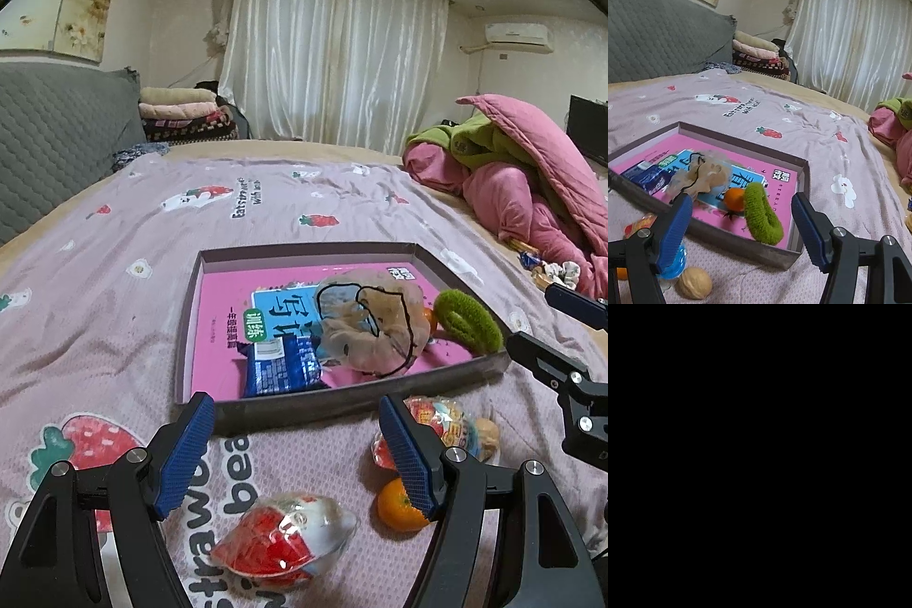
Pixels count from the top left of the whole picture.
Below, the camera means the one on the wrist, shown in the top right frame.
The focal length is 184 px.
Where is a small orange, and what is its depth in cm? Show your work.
Pixel: (734, 199)
Edge pixels: (733, 212), (734, 187)
Span in the image = √((734 - 733)² + (212 - 187)²) = 25 px
True span ≈ 3.2 cm
Distance from the camera = focal length × true span / span in the image = 184 × 3.2 / 25 = 23.6 cm
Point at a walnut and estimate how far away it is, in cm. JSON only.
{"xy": [694, 282], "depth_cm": 12.9}
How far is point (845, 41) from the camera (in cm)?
206.8
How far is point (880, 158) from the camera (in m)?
0.53
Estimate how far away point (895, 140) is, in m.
0.65
